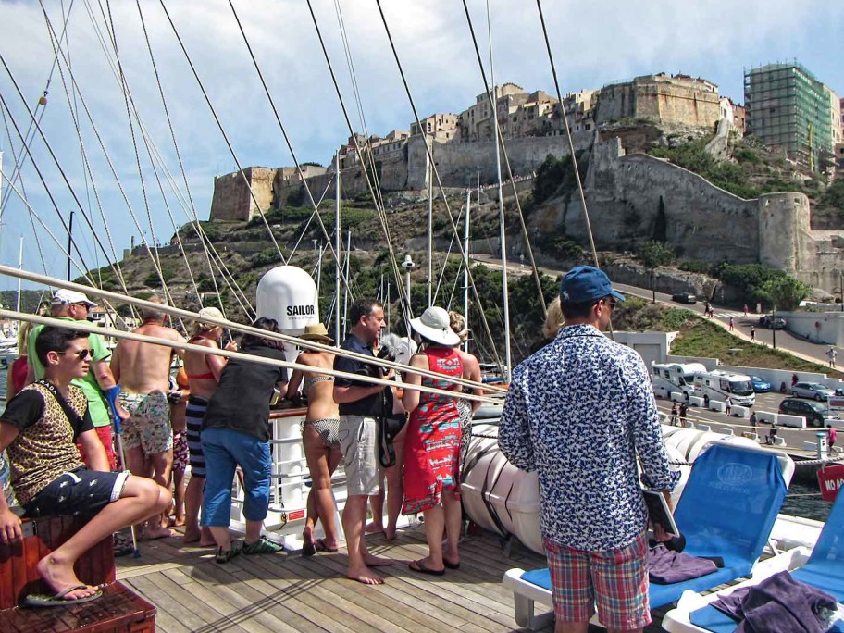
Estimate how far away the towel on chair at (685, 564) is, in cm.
287.5
